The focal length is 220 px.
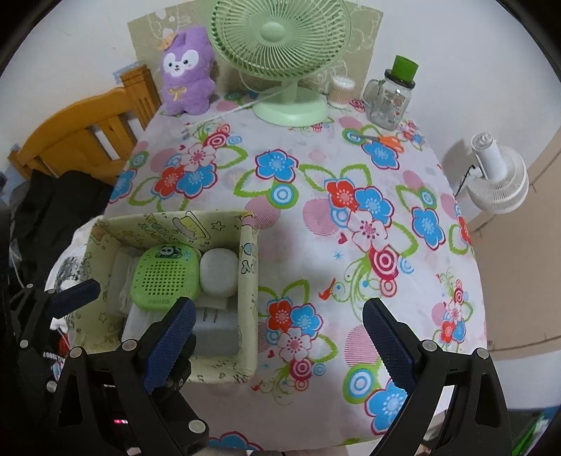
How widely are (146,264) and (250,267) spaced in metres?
0.124

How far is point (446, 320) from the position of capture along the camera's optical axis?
245 mm

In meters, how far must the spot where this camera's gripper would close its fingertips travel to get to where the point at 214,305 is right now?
0.122

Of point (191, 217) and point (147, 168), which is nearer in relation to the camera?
point (191, 217)

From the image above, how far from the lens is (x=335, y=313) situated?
25.5 centimetres

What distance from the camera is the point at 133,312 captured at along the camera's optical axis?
0.173 m

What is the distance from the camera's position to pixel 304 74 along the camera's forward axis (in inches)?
11.18

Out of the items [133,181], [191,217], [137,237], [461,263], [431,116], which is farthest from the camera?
[431,116]

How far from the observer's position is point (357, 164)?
0.361 m

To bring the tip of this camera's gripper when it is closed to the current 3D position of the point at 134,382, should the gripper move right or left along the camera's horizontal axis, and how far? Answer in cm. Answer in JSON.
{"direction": "left", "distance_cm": 4.9}

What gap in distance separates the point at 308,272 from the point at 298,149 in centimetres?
22.7

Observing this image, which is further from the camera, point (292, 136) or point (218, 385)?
point (292, 136)

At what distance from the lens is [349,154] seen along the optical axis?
14.66 inches

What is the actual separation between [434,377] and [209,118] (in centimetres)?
53.0

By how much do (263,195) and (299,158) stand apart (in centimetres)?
10.3

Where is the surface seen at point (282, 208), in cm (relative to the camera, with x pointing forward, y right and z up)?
(31.5, 0.6, 4.6)

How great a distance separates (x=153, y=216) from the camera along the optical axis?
0.637 ft

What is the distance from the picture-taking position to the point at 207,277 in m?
0.214

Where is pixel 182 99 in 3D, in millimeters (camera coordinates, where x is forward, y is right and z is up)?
(374, -215, 314)

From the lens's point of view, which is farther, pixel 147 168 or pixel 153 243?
pixel 147 168

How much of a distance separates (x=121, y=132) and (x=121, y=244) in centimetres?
51.8

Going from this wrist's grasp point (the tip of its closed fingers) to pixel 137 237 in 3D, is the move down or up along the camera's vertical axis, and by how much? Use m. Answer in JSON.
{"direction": "up", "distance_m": 0.039}

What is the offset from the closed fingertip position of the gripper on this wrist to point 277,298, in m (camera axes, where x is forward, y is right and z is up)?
(0.132, -0.002, -0.036)

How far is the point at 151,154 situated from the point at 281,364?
0.442m

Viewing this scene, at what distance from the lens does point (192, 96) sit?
14.70 inches

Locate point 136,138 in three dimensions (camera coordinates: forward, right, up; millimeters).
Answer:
(550, -475, 342)

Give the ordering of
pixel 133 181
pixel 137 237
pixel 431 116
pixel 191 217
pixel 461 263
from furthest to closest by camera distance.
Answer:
pixel 431 116, pixel 133 181, pixel 461 263, pixel 137 237, pixel 191 217
